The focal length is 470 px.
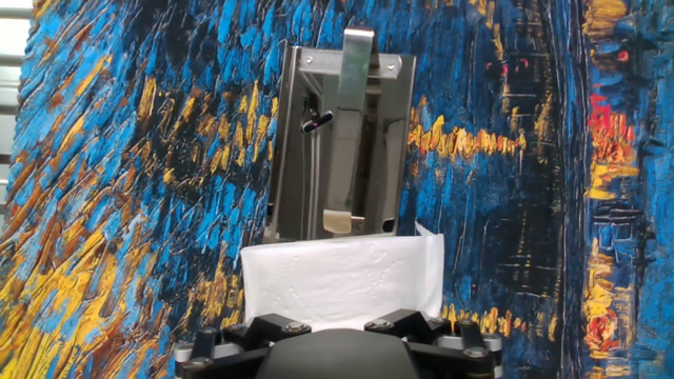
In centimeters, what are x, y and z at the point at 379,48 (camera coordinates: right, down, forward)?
(3.0, -11.7, 37.9)

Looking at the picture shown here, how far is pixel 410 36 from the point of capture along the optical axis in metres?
0.38

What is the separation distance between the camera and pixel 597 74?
376mm

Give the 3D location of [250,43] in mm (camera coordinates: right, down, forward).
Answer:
(-73, -122, 380)

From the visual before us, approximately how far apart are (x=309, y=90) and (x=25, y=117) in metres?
0.23

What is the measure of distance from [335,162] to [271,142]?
0.05m

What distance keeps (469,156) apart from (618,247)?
0.437ft

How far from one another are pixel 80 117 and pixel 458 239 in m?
0.31

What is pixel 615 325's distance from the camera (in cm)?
36.2

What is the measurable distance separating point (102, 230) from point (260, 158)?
13.4 cm

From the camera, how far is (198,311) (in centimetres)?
36.6

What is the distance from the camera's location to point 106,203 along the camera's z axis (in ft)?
1.22

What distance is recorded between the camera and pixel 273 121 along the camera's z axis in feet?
1.23

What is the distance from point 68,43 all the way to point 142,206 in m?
0.14

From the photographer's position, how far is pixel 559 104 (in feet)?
1.22

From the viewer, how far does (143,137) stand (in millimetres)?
376

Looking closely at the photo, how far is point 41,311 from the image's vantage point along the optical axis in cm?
36.7

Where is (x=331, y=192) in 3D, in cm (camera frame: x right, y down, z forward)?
(-0.8, -0.3, 36.7)
